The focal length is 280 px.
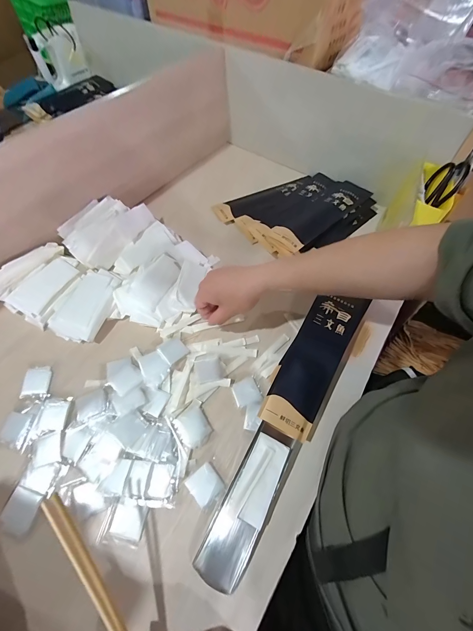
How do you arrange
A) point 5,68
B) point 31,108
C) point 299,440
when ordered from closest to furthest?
1. point 299,440
2. point 31,108
3. point 5,68

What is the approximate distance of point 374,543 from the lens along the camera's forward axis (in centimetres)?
26.7

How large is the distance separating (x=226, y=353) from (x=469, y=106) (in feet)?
1.939

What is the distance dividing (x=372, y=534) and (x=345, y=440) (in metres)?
0.114

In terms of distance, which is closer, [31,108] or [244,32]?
[244,32]

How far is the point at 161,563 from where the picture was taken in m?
0.329

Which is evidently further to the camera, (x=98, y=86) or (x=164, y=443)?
(x=98, y=86)

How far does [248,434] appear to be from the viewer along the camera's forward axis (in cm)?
39.9

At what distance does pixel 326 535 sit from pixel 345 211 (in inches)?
21.99

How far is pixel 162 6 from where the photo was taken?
0.649 m

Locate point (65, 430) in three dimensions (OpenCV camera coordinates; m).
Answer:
(-0.242, 0.163, 0.397)

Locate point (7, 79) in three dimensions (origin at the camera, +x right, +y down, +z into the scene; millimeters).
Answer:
(-1122, -1153, 1369)

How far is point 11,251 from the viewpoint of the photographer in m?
0.489

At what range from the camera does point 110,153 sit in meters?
0.587

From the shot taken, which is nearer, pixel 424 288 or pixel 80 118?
pixel 424 288

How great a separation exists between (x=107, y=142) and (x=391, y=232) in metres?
0.566

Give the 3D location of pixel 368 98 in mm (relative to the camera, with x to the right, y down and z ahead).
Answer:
(235, -387, 499)

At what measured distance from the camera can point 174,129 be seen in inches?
25.26

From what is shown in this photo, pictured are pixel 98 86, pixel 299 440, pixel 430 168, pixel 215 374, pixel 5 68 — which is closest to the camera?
pixel 299 440

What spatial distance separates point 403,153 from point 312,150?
0.190m

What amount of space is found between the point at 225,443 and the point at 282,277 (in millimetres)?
245

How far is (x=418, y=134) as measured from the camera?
0.516 meters

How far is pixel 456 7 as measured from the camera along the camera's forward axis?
0.469m
